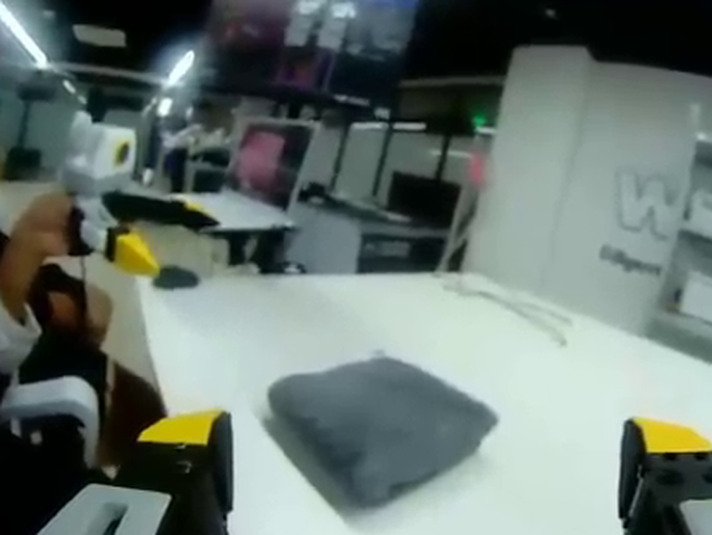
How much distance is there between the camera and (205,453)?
0.284ft

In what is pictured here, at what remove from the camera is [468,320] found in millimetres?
833

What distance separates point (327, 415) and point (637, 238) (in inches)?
110.28

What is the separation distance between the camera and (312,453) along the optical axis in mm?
313

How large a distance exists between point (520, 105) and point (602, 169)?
0.876 metres

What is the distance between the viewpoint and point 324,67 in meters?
0.799

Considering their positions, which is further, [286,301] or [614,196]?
[614,196]

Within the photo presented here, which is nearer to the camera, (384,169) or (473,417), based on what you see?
(473,417)

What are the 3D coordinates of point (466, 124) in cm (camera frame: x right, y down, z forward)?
(117.9, -157.0, 366.0)

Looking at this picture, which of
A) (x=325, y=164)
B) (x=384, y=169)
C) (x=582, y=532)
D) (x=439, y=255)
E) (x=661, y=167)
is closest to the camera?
(x=582, y=532)

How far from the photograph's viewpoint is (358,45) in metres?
0.769

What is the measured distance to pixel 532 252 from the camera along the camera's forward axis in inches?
102.89

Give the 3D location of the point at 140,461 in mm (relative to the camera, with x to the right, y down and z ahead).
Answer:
(-61, 52, 77)

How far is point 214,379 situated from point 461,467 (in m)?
0.311

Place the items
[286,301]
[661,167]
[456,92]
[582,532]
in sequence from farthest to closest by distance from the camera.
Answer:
[456,92], [661,167], [286,301], [582,532]

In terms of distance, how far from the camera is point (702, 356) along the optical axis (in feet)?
5.353

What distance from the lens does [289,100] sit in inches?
33.91

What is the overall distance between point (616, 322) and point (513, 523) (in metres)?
2.722

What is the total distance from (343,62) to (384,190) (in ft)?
12.437

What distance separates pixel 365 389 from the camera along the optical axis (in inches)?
14.58

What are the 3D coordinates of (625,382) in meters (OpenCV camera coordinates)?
(0.542, 0.249, 0.579)

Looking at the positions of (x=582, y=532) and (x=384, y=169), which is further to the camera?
(x=384, y=169)

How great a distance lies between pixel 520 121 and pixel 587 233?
42.51 inches
